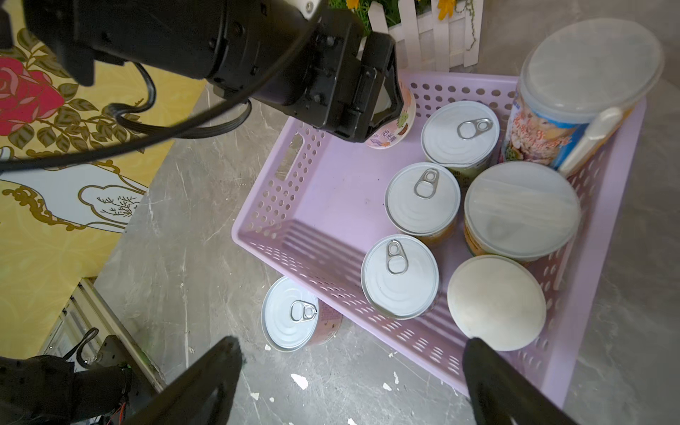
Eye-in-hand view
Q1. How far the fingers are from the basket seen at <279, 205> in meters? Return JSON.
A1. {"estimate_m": 0.282}

